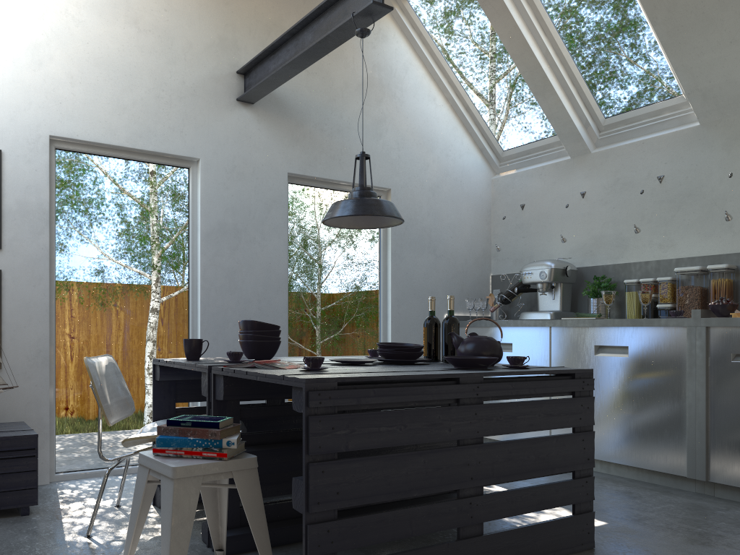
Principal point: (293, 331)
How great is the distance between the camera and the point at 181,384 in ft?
11.4

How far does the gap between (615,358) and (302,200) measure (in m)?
2.45

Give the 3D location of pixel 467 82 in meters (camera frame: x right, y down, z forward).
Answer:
(1.51, -2.11, 5.36)

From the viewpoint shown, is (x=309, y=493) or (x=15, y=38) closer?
(x=309, y=493)

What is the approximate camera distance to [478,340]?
2.91 m

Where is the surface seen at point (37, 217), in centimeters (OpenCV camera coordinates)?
(-153, -69, 382)

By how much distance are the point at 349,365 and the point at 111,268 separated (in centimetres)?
194

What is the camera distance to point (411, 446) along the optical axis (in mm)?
3129

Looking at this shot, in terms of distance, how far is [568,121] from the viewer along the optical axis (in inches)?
190

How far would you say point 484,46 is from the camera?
5.00 m

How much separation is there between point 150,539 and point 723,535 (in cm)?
268

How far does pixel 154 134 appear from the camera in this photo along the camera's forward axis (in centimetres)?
418

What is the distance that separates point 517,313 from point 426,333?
253 centimetres

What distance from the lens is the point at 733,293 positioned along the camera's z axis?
4018 millimetres

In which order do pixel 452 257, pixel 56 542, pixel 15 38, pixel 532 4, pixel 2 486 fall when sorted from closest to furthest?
pixel 56 542 < pixel 2 486 < pixel 15 38 < pixel 532 4 < pixel 452 257

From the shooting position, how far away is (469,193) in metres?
5.64

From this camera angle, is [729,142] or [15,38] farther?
[729,142]

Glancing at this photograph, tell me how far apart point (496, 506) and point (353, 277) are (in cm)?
285

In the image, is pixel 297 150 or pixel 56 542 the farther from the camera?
pixel 297 150

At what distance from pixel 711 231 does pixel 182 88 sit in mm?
3638

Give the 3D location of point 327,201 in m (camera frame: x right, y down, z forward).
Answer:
(0.29, -1.02, 4.96)

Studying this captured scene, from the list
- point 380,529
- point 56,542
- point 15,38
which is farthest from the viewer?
point 15,38

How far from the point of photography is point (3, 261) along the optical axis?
372cm
